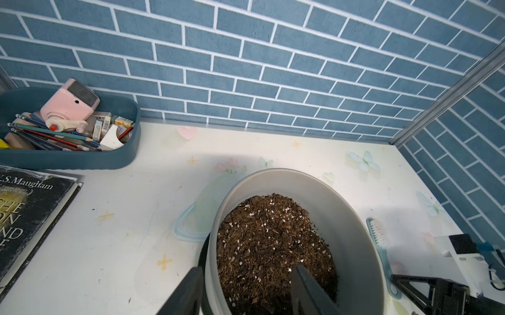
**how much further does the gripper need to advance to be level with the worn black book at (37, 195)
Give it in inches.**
7.2 in.

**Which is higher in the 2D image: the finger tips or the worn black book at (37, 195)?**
The worn black book at (37, 195).

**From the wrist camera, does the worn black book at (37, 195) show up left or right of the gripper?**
Left.

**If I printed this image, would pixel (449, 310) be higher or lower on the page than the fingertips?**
Lower.

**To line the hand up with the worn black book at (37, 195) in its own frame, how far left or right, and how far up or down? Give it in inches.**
13.8 in to the left / 3.2 in down.

